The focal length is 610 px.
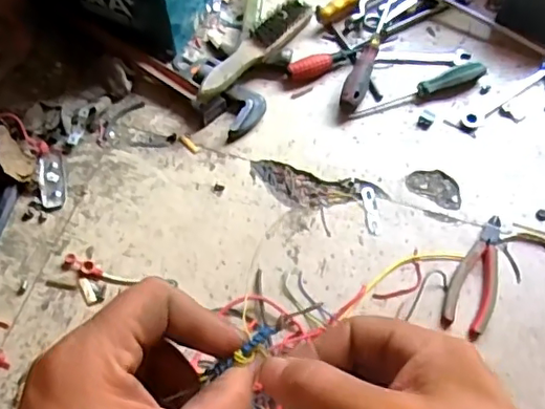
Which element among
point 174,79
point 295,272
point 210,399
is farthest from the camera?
point 174,79

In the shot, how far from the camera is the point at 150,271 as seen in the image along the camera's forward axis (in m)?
0.728

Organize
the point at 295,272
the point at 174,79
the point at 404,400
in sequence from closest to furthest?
the point at 404,400 → the point at 295,272 → the point at 174,79

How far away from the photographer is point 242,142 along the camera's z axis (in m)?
0.808

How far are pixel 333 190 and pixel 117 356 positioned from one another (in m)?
0.592

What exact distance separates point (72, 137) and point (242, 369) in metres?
0.633

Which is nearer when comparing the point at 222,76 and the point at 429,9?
the point at 222,76

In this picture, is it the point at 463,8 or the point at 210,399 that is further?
the point at 463,8

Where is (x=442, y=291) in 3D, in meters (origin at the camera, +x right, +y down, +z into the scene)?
(0.195, 0.099, 0.705)

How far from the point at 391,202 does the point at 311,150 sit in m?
0.125

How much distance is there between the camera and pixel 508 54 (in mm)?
869

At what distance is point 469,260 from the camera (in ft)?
2.383

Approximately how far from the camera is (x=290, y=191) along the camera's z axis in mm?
783

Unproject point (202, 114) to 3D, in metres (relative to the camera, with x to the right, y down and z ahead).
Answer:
(-0.093, -0.120, 0.808)

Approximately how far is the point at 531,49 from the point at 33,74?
70.3 centimetres

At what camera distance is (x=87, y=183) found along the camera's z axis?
782 mm

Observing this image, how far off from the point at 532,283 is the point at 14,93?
70.4cm

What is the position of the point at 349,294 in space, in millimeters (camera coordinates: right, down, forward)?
(89, 104, 713)

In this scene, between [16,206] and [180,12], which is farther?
[180,12]

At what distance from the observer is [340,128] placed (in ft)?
2.687

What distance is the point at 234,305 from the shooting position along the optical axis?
27.43 inches

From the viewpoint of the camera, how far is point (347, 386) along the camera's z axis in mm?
215

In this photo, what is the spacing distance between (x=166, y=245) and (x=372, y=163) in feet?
0.939
